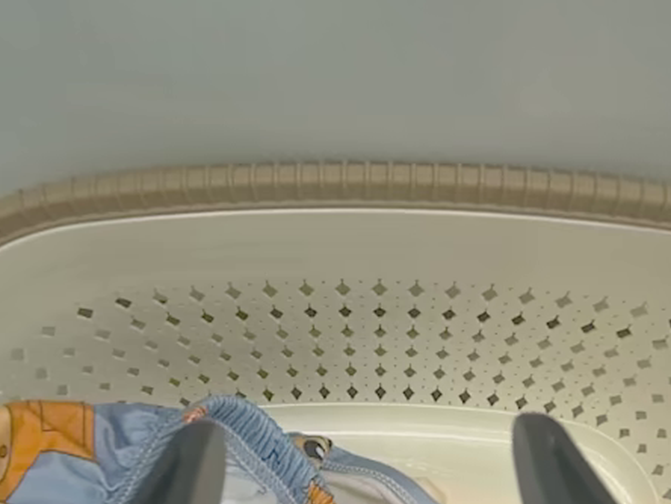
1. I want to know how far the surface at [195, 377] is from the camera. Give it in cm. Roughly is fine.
roughly 27 cm
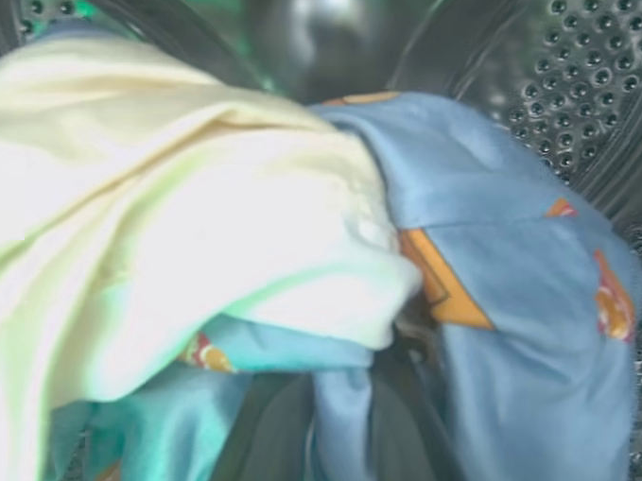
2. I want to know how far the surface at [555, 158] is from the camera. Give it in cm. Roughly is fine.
roughly 32 cm
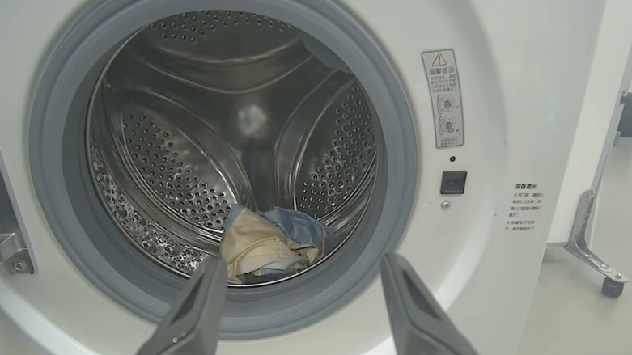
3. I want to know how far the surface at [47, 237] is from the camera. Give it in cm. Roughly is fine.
roughly 34 cm
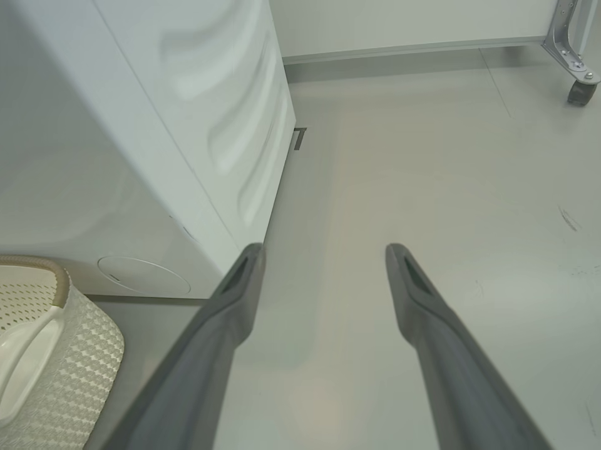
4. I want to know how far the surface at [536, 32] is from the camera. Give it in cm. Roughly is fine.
roughly 69 cm
